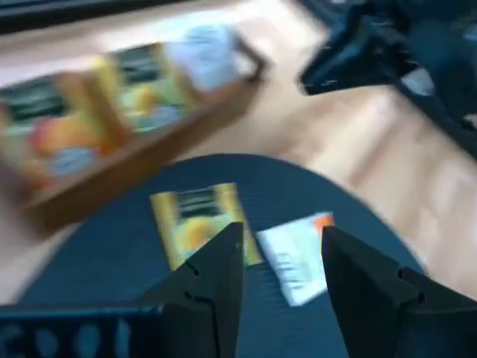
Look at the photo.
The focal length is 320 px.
If this shot were displayed mirrored, like a selfie preview, is the yellow sachet at pixel <198, 221> on the left or right of the white sachet at pixel <295, 254>? Answer in JSON.
=> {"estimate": "right"}
Would sliding the white sachet at pixel <295, 254> a little leftward in the image bring it nearer to the yellow sachet at pixel <198, 221>? Answer in JSON.
=> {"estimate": "yes"}
